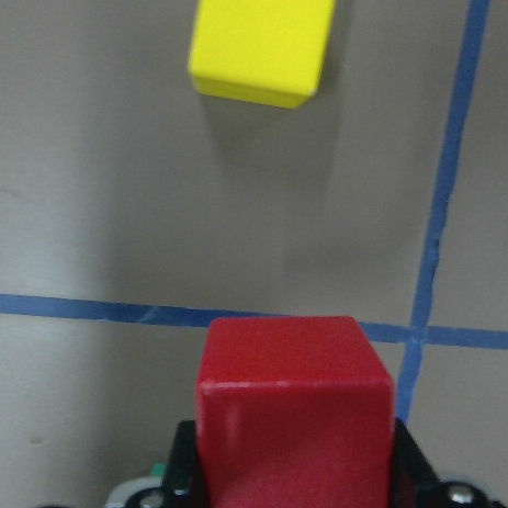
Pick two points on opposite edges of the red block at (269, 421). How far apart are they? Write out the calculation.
Real size ~ 5.0 cm
Endpoints: (198, 421), (392, 421)
Apparent size = 392 - 198 = 194 px
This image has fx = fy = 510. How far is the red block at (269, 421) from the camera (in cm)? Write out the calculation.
Distance from the camera = focal length * real size / apparent size = 510 * 5.0 / 194 = 13.1 cm
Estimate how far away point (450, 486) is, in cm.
11.3
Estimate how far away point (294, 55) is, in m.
0.192
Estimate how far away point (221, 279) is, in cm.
25.4
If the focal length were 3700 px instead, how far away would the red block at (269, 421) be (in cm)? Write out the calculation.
Distance from the camera = focal length * real size / apparent size = 3700 * 5.0 / 194 = 95.4 cm
